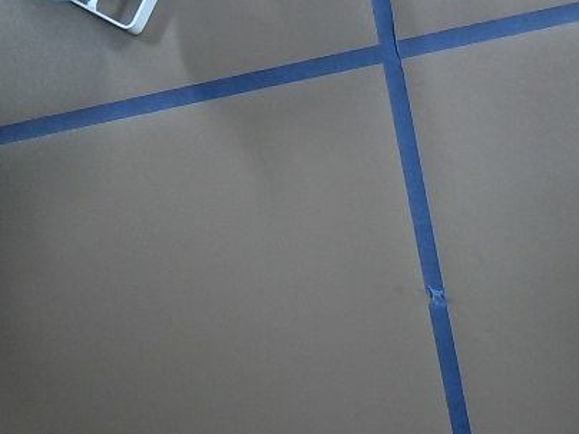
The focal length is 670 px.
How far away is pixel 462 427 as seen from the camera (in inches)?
13.88

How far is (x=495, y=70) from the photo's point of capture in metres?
0.347

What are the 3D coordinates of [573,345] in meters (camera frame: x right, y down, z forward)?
(0.150, 0.068, 0.345)

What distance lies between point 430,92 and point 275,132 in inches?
3.31

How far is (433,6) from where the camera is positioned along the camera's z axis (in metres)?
0.349

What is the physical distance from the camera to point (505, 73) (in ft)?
1.136

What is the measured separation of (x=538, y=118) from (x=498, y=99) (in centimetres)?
2.3

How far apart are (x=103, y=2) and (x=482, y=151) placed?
21.6 centimetres

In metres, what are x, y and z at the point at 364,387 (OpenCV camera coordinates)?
(0.041, 0.092, 0.357)

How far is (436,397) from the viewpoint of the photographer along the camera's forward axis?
0.353 metres

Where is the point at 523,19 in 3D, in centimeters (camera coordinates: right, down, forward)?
(12.1, -10.2, 34.5)

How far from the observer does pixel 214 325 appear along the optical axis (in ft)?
1.196

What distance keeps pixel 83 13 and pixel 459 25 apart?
201mm

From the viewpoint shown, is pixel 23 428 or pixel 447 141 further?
pixel 23 428

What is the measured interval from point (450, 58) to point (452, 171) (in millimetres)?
59

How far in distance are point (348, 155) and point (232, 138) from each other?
63mm

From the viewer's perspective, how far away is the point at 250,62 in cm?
36.0

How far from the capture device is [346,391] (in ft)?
1.175

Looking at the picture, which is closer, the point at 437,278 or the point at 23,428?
the point at 437,278

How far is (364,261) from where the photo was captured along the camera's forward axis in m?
0.356

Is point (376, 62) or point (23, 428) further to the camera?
point (23, 428)
